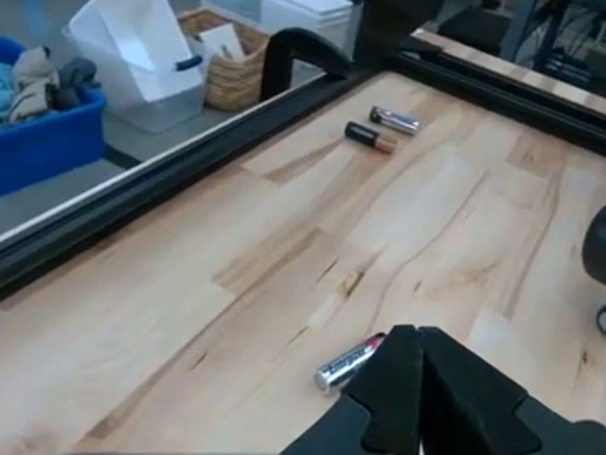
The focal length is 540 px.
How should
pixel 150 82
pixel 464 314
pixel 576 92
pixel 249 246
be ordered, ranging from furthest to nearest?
1. pixel 150 82
2. pixel 576 92
3. pixel 249 246
4. pixel 464 314

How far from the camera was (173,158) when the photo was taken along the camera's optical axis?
41.0 cm

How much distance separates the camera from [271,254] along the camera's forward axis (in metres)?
0.365

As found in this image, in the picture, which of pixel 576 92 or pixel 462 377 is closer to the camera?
pixel 462 377

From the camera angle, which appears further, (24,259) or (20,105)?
(20,105)

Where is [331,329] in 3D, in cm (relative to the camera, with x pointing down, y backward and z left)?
(6.1, -31.9, -1.7)

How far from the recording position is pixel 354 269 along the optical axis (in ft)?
1.191

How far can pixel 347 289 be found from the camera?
348 millimetres

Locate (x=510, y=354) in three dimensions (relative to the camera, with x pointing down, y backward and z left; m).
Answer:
(0.079, -0.318, -0.129)

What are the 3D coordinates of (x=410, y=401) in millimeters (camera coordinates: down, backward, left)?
(23, -70, -14)

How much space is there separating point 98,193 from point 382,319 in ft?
0.656

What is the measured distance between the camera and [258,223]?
0.389 metres

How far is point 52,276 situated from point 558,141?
50.3cm

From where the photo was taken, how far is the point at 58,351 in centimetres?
28.7

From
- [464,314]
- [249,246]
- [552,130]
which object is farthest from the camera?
[552,130]

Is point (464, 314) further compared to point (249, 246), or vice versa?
point (249, 246)

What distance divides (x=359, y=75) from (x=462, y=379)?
0.553 m

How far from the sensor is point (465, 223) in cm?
42.3

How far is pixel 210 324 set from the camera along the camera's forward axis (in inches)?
12.28

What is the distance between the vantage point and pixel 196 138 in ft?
1.438

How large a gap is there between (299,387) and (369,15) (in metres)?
0.239

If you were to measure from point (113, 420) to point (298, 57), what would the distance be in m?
0.426

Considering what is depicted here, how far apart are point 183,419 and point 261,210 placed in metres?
0.176
